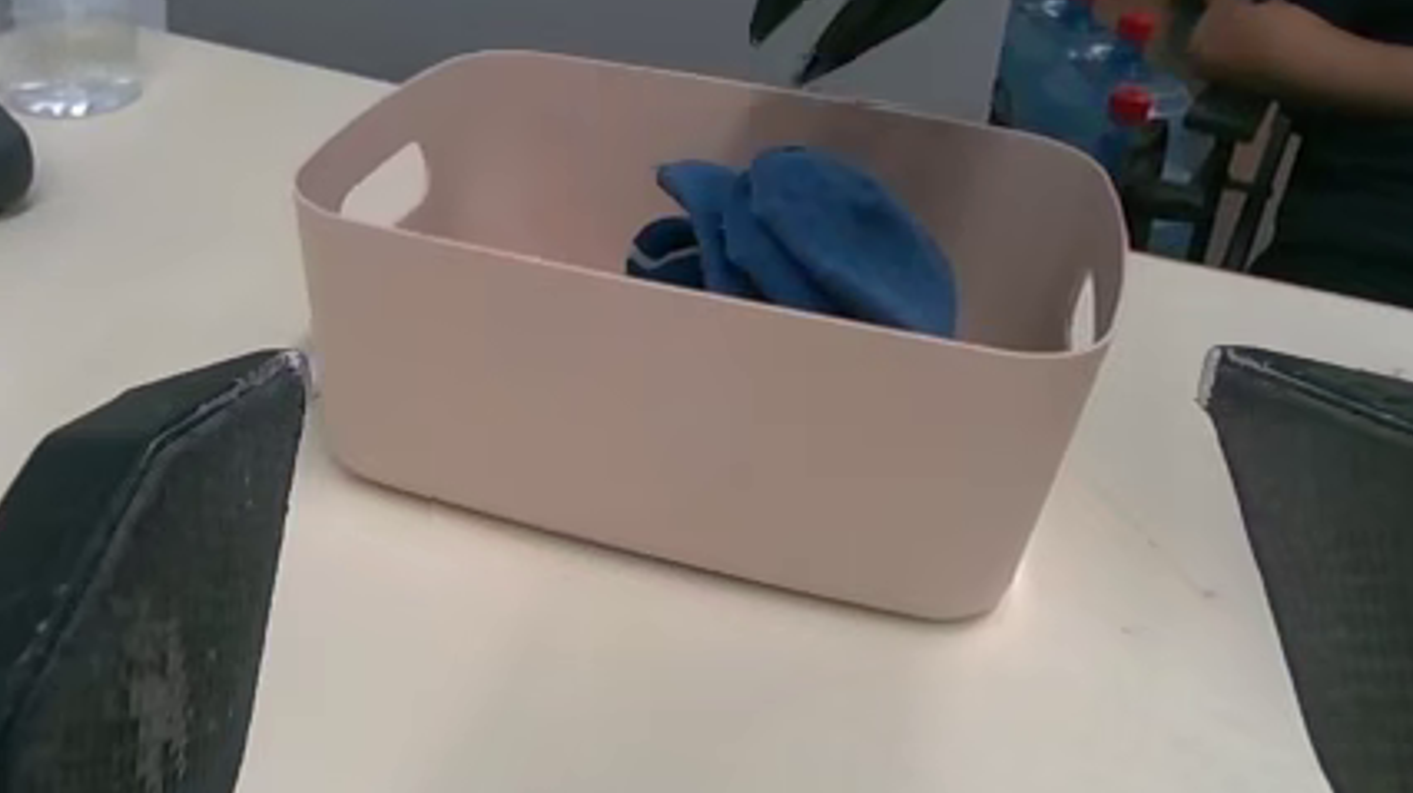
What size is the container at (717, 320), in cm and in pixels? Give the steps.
True span: about 21.1 cm
Opposite edges: (302, 230), (1084, 400)
Span in pixels = sqrt((1084 - 302)^2 + (400 - 230)^2) = 800 px
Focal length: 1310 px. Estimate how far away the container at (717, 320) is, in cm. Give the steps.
Depth = focal length * true span / span in pixels = 1310 * 21.1 / 800 = 34.6 cm
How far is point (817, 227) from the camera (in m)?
0.375
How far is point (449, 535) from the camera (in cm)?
38.8
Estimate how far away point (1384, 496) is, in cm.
7.7
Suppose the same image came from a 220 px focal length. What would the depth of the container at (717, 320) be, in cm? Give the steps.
Depth = focal length * true span / span in pixels = 220 * 21.1 / 800 = 5.8 cm
